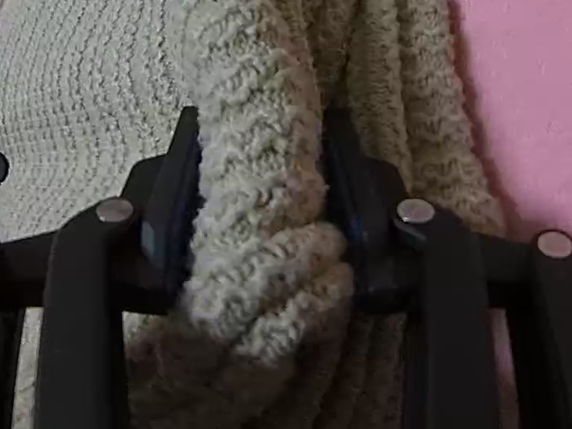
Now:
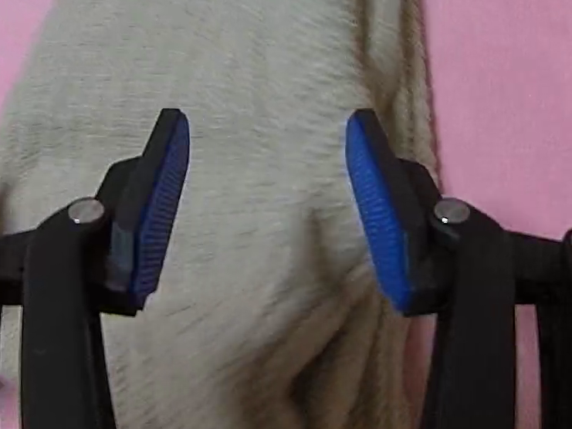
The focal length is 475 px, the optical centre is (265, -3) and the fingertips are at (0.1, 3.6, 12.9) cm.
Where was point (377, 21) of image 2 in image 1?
out of view
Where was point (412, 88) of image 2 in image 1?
out of view
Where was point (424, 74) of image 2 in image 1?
out of view
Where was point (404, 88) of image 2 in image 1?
out of view
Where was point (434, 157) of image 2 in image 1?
[456, 72]
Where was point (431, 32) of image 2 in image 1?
out of view
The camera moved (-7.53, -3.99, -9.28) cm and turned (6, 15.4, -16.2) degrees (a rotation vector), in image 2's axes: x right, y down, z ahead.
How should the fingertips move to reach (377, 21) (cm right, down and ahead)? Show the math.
Match in image 1: out of view, so can't triangulate
Depth ≈ 24.8 cm
Right of the camera ≈ 6.0 cm
Down from the camera ≈ 1.3 cm
Offset = (right, down, depth) - fingertips = (6.0, 1.3, 24.8) - (0.1, 3.6, 12.9) = (5.9, -2.3, 11.9) cm
Between the fingers? no
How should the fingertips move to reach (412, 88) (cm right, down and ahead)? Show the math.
Match in image 1: out of view, so can't triangulate
Depth ≈ 23.4 cm
Right of the camera ≈ 7.6 cm
Down from the camera ≈ 4.7 cm
Offset = (right, down, depth) - fingertips = (7.6, 4.7, 23.4) - (0.1, 3.6, 12.9) = (7.5, 1.1, 10.5) cm
Between the fingers? no
